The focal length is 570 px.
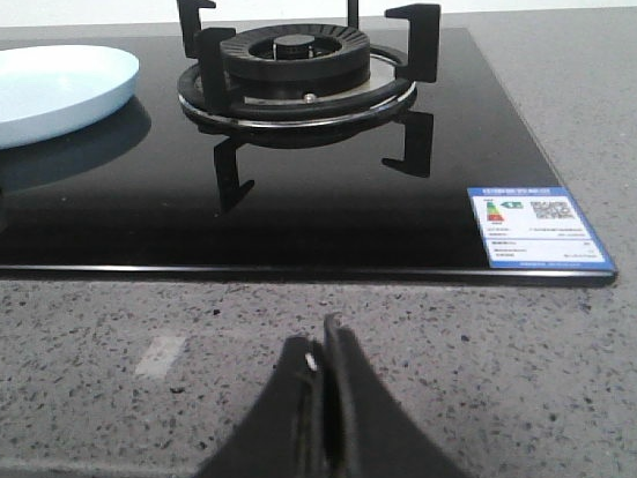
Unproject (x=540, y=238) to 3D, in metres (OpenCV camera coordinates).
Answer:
(0.093, 0.000, 0.242)

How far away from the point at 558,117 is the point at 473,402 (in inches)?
10.21

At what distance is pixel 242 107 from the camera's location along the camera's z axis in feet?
1.191

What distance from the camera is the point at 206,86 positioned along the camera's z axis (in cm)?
35.1

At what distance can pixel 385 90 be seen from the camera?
1.231 ft

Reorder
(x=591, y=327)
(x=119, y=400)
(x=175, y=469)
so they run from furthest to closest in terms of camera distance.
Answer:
(x=591, y=327) > (x=119, y=400) > (x=175, y=469)

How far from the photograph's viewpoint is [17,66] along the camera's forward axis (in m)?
0.465

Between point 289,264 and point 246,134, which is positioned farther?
point 246,134

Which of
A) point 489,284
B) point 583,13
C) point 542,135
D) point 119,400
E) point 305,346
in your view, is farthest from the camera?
point 583,13

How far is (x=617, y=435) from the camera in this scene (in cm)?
16.8

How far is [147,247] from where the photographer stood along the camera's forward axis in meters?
0.251

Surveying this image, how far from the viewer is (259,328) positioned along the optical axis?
21.2 cm

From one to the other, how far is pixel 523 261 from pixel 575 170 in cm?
11.0

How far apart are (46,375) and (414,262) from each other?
0.142 metres

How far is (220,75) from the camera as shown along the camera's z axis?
1.150 feet

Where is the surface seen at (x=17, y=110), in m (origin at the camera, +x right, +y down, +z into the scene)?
(-0.214, -0.092, 0.403)

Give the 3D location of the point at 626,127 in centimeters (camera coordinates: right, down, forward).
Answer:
(19.0, -6.9, 35.6)

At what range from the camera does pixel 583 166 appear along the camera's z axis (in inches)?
12.33

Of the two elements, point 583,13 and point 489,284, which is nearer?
point 489,284

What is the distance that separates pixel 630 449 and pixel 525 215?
11.7 cm

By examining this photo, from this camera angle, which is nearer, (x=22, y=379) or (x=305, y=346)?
(x=305, y=346)

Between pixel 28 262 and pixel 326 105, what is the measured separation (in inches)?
7.75

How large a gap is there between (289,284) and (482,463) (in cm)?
10.1
